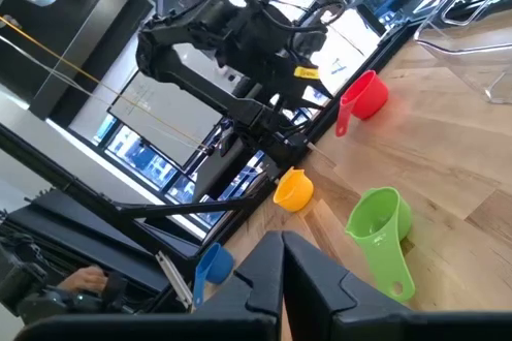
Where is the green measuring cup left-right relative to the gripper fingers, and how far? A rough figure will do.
Looks like 12 cm right.
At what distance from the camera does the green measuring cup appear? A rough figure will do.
32 cm from the camera.
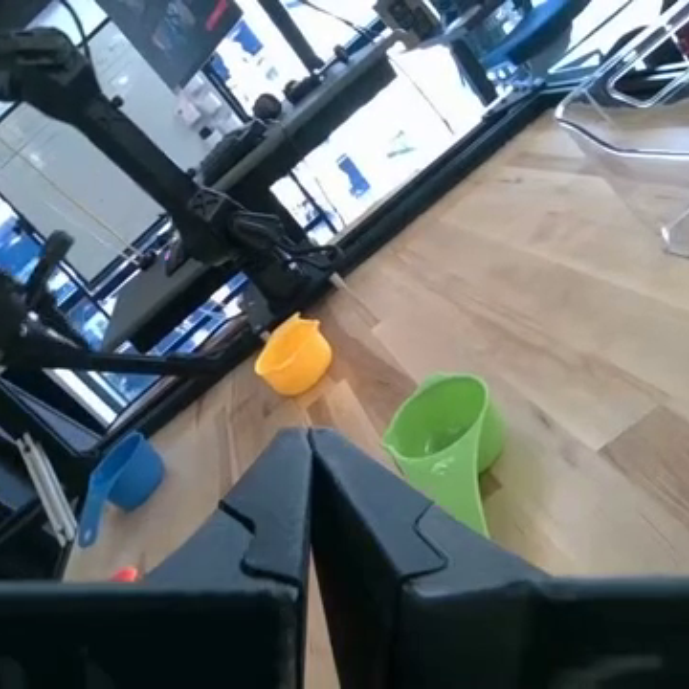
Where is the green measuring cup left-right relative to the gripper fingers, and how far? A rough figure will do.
Looks like 9 cm right.
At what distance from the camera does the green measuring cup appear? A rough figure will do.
32 cm from the camera.
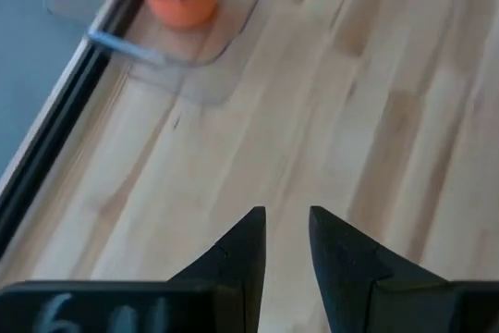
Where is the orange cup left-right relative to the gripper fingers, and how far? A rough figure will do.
Looks like 10 cm left.
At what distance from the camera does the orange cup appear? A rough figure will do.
34 cm from the camera.
